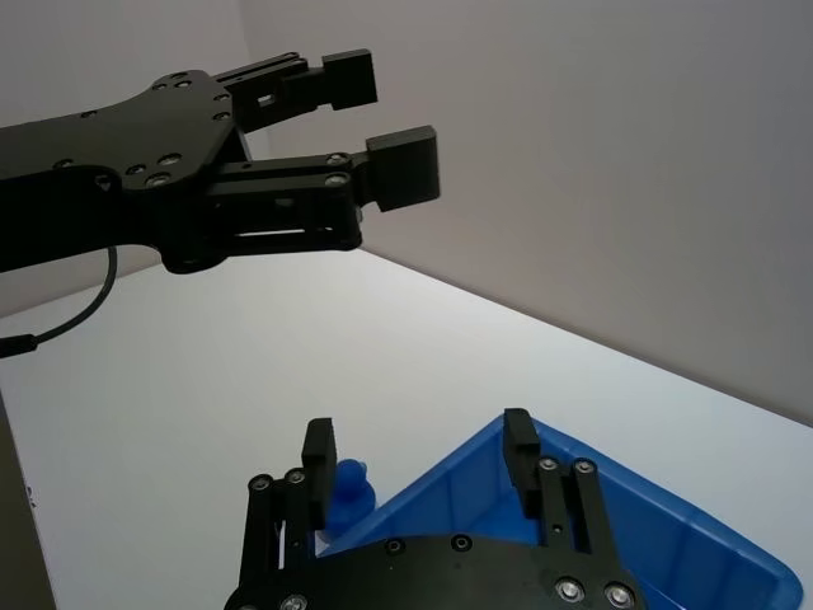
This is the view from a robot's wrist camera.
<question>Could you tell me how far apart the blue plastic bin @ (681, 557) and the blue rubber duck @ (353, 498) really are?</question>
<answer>About 207mm.</answer>
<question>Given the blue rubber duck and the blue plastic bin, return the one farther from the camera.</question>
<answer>The farther one is the blue rubber duck.</answer>
